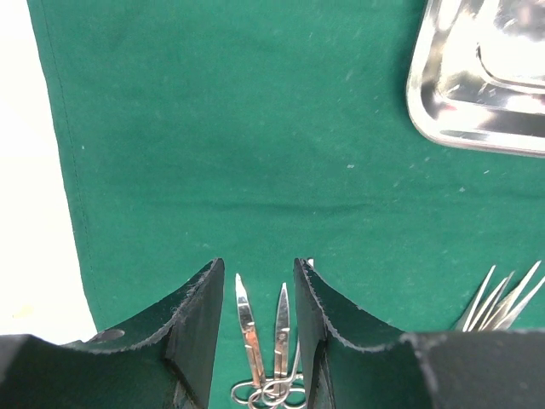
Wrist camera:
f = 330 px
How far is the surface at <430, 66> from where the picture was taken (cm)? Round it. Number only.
18

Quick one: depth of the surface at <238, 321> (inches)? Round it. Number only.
10

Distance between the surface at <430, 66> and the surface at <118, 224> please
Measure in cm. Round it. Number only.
21

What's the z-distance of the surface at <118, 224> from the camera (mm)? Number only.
210

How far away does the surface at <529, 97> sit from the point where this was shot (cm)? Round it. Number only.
19

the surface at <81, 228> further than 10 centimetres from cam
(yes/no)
yes

